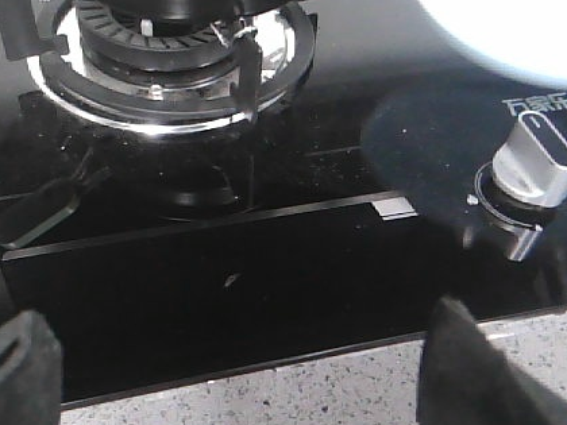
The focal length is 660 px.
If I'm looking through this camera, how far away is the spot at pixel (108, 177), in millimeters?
It's 353 mm away.
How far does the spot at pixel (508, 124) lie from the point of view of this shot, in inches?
It's about 16.0 in away.
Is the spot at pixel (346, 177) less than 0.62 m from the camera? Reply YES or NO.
YES
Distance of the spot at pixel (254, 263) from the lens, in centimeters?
Around 32.2 cm.
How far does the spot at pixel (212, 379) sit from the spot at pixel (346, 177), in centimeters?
Roughly 14.1 cm in a straight line.
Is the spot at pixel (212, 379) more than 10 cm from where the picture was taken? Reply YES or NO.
YES
